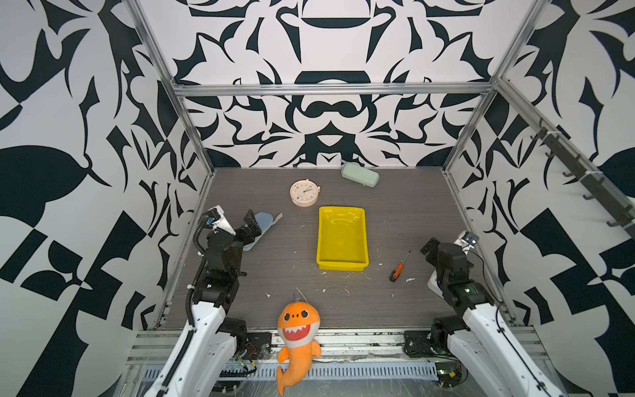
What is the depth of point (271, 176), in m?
1.242
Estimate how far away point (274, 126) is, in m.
1.100
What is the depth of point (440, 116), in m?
1.074
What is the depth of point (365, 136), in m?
1.146
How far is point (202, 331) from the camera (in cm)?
48.9
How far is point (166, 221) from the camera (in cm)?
93.9
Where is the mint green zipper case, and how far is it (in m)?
(369, 177), 1.174 m
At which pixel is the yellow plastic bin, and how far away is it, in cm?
(342, 240), 99.4 cm
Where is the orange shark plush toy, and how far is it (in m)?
(299, 322), 0.716 m
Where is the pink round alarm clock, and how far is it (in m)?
(304, 193), 1.102 m
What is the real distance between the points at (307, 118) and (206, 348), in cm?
87.2
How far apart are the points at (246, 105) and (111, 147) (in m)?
0.492
